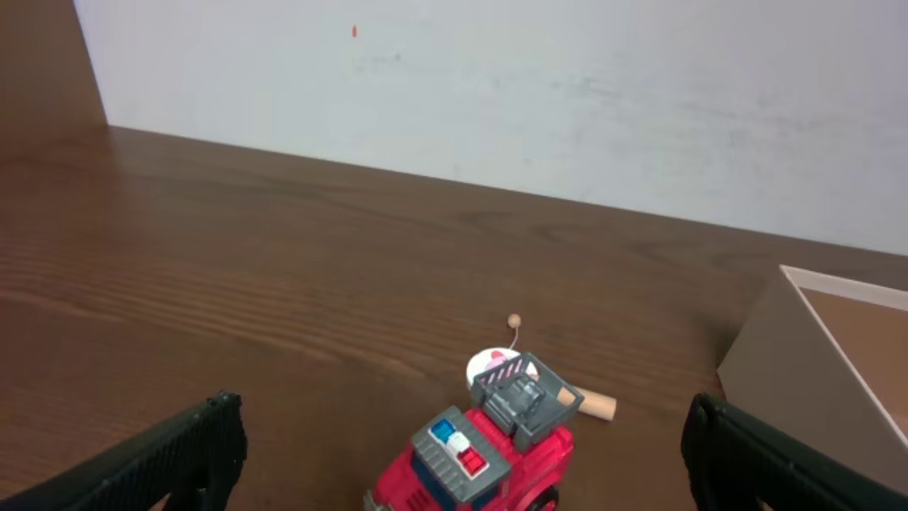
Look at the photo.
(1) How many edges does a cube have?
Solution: A cube has twelve edges.
(2) if the hand moves 2 in straight ahead, does it still fall short of the red toy fire truck at (475, 457)
Solution: yes
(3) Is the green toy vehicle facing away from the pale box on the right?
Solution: The toy vehicle is red and grey, not green.
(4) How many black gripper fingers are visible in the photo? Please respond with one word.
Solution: Two
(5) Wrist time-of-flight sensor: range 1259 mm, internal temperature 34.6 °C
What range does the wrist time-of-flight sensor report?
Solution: 1259 mm
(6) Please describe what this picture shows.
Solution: A red and grey toy truck lies on a dark wooden surface between two black gripper fingers, with a round white object with a wooden handle behind it and an open pale box to the right.
